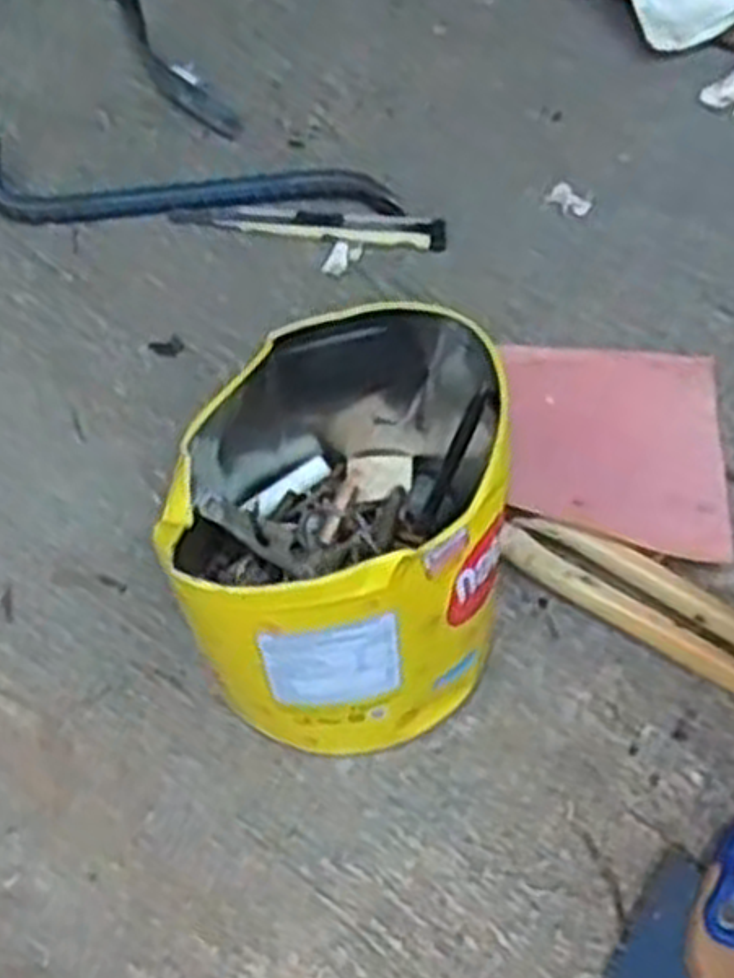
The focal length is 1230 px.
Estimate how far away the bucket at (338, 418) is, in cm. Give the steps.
Opposite edges: (330, 312), (330, 756)
Actual span: about 21.1 cm
Span in pixels = 756 - 312 = 444 px
Distance from the camera = focal length * actual span / span in pixels = 1230 * 21.1 / 444 = 58.5 cm
